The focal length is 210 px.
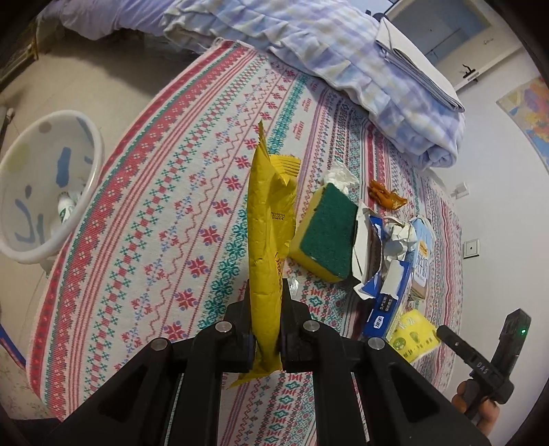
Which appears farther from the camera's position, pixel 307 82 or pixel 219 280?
pixel 307 82

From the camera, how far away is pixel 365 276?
19.6 cm

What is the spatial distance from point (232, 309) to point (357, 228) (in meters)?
0.161

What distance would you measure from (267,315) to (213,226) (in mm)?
116

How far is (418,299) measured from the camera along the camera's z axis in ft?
0.776

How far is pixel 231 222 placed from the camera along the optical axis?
0.610 feet

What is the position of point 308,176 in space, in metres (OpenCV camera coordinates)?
(0.047, -0.065, 0.241)

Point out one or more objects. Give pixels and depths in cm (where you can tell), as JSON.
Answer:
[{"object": "small bottle", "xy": [65, 209]}, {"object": "green-and-yellow sponge", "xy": [326, 233], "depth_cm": 19.1}, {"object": "white trash bin", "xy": [98, 151], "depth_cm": 15.3}, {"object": "long yellow snack wrapper", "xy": [268, 223], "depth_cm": 8.0}, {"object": "patterned bedspread", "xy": [164, 213], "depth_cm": 16.3}, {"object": "folded checked blanket", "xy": [360, 69], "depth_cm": 24.4}]

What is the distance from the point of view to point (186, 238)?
6.52 inches

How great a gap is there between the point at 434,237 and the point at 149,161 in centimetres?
47.7

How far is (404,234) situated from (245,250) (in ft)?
0.596

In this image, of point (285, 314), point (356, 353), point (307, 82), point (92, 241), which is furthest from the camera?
point (307, 82)

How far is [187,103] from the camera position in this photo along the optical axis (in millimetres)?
198

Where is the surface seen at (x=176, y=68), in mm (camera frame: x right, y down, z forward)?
(-363, -645, 584)

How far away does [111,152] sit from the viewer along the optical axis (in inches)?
6.09

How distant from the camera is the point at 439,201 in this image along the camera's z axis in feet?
1.399

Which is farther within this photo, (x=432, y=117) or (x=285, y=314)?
(x=432, y=117)

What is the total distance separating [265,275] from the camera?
0.079 metres
